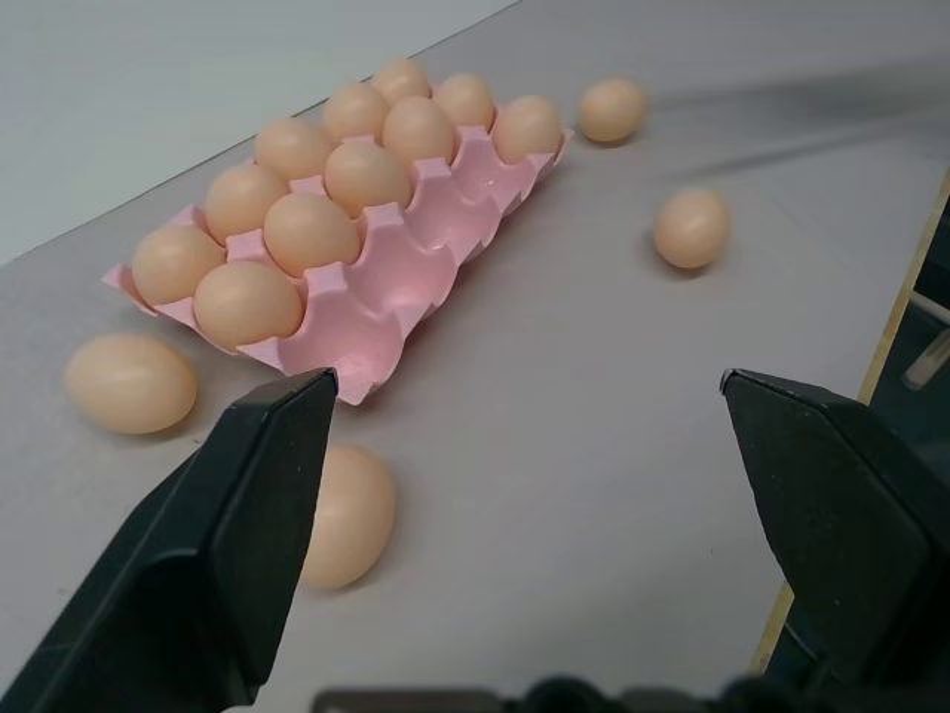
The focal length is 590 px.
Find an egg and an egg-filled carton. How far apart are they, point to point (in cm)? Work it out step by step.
Egg: at (129, 382), depth ≈ 21.5 cm
Egg-filled carton: at (364, 305), depth ≈ 25.1 cm
Offset across the image ≈ 8.7 cm
Depth offset = 25.1 − 21.5 = 3.6 cm
Straight-line distance = √(offset across the image² + depth offset²) = √(8.7² + 3.6²) = 9.4 cm
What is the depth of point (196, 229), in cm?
25.9
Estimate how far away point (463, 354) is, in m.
0.265
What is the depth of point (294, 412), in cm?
8.1
